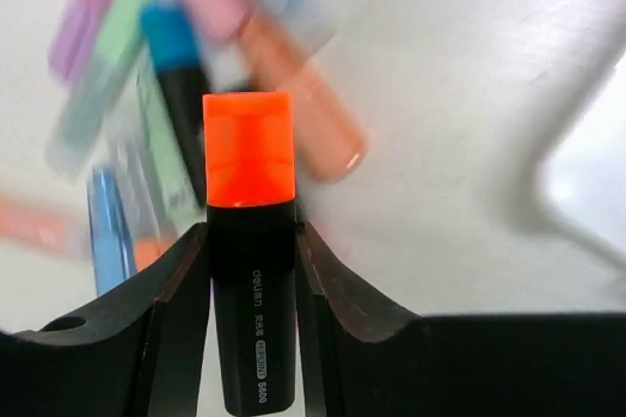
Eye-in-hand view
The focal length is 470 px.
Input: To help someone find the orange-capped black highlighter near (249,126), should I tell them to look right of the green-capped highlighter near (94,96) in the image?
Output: Yes
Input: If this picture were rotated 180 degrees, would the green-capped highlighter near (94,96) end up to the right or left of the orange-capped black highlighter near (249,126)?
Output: Right
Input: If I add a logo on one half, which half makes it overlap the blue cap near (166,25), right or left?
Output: Left
